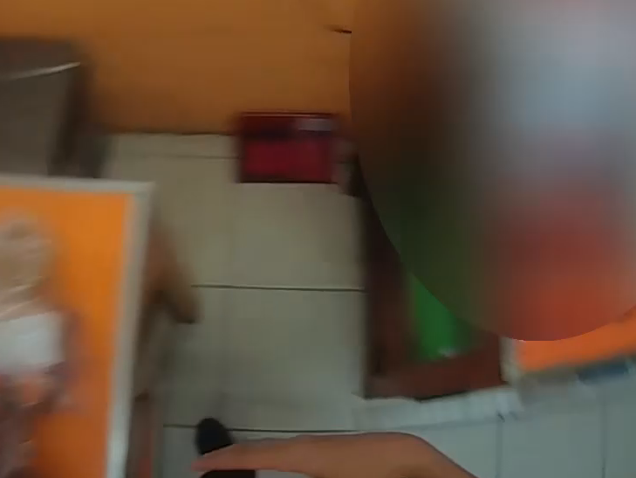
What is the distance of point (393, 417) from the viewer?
144.8 cm

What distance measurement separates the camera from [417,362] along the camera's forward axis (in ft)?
4.374

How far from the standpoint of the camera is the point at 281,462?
389mm

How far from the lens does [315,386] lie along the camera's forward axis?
1.491 m

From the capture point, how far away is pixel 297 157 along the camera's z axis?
5.310ft

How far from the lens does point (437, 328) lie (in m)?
1.267

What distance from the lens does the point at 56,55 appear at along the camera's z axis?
1.063m

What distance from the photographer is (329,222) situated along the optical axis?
4.940 ft

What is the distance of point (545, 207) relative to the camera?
2.035 feet
